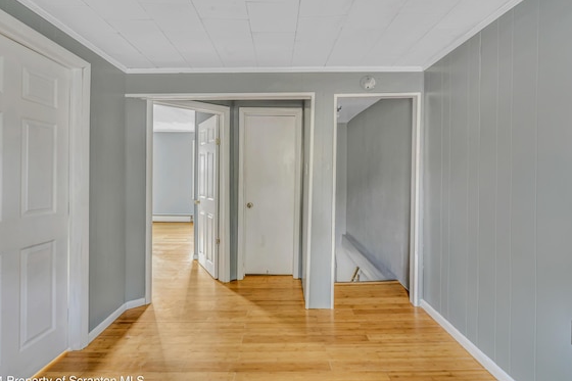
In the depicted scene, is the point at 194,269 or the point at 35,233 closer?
the point at 35,233

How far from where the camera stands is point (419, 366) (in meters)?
1.89

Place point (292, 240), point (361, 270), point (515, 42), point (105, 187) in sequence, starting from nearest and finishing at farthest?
point (515, 42)
point (105, 187)
point (292, 240)
point (361, 270)

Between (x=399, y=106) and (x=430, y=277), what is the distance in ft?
6.19

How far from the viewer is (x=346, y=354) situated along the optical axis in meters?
2.01

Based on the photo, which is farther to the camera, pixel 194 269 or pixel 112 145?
pixel 194 269

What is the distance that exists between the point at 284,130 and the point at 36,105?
2.27 metres

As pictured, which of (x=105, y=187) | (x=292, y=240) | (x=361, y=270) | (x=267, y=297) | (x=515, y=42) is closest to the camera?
(x=515, y=42)

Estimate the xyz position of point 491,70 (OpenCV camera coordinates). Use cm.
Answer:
(131, -76, 172)

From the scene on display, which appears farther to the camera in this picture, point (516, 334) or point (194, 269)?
point (194, 269)

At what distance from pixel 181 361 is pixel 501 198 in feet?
7.63

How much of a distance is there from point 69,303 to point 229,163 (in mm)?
1912

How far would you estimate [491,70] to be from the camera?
1722 millimetres

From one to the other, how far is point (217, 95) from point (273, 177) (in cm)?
122

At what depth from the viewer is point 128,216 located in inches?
106

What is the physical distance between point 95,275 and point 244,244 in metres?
1.58

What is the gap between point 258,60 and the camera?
2.42 metres

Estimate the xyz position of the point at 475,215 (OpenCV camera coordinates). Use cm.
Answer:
(131, 17, 190)

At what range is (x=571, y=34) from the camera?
4.06 feet

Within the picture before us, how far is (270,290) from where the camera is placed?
10.2 feet

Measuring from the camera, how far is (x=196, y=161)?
4.11 m

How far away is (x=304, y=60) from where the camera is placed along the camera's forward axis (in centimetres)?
241

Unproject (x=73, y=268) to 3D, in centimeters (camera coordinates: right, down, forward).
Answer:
(-153, 56, 207)
